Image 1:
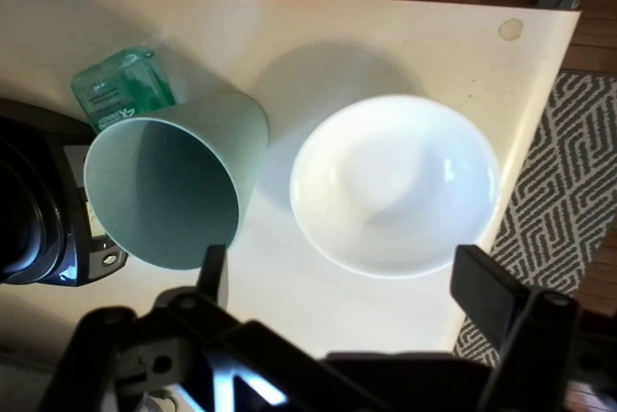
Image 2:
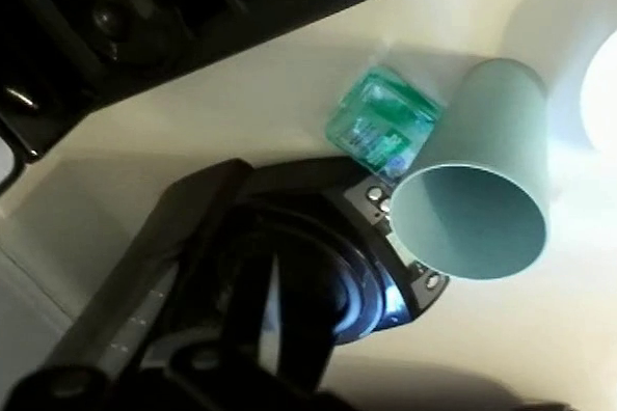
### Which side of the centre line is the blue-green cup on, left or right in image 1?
left

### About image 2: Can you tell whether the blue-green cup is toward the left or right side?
right

